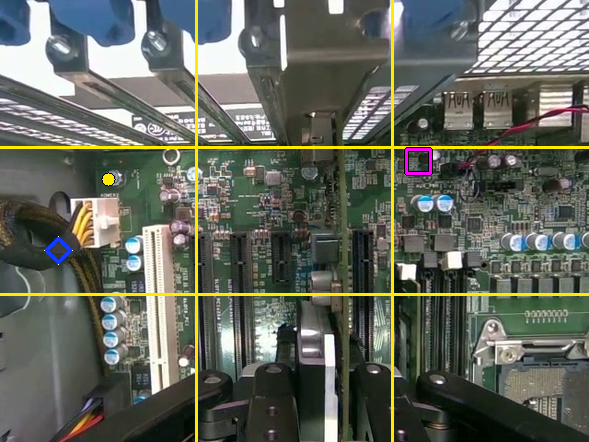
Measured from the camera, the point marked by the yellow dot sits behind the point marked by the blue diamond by 45 millimeters.
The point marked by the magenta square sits 181 millimeters from the camera.
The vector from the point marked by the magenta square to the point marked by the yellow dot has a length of 158 millimeters.
